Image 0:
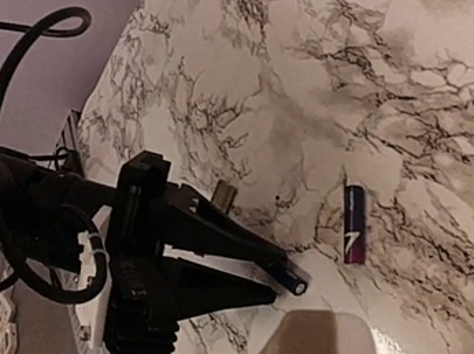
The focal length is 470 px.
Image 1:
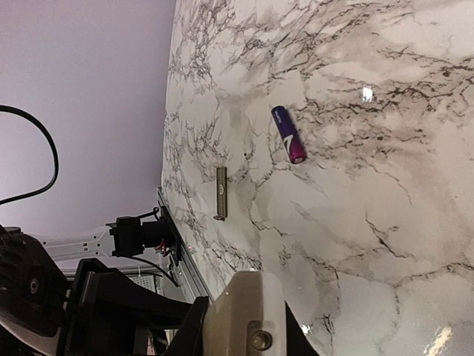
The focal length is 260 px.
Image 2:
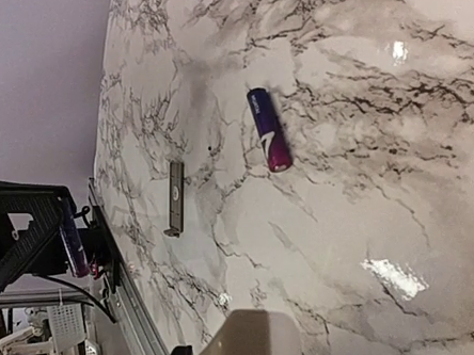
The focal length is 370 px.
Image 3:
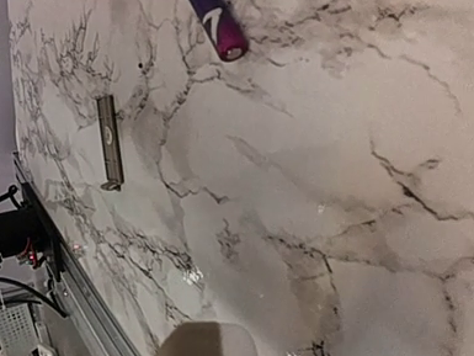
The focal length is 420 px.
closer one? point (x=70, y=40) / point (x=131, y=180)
Depth-wise, of point (x=70, y=40) and point (x=131, y=180), the nearer is point (x=131, y=180).
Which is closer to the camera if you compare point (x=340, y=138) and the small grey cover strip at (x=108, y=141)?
Between point (x=340, y=138) and the small grey cover strip at (x=108, y=141), the lens is nearest to point (x=340, y=138).
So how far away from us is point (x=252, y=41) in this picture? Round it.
From the lens, point (x=252, y=41) is about 14 centimeters away.
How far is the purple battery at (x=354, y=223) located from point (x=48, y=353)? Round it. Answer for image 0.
In the real scene, the purple battery at (x=354, y=223) and point (x=48, y=353) are separated by 55 centimeters, point to point.
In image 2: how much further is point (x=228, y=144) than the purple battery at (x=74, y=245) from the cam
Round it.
The camera's distance to point (x=228, y=144) is greater than its distance to the purple battery at (x=74, y=245) by 5 centimeters.
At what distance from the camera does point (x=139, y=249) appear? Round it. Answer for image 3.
The distance between the lens and point (x=139, y=249) is 25 centimeters.
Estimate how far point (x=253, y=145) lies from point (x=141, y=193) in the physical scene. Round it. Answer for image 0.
From point (x=141, y=193) to point (x=253, y=145) it is 12 centimeters.
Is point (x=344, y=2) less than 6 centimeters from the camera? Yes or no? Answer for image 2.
No
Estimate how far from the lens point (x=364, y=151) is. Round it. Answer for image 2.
The range from the camera to point (x=364, y=151) is 13 centimeters.
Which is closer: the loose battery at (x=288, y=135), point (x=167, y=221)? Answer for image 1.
Of the loose battery at (x=288, y=135) and point (x=167, y=221), the camera is closer to the loose battery at (x=288, y=135).
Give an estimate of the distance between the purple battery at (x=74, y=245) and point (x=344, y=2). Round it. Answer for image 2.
The direct distance between the purple battery at (x=74, y=245) and point (x=344, y=2) works out to 17 centimeters.
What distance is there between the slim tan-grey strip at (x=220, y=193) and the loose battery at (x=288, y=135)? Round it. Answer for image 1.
The distance separating the slim tan-grey strip at (x=220, y=193) and the loose battery at (x=288, y=135) is roughly 14 centimeters.
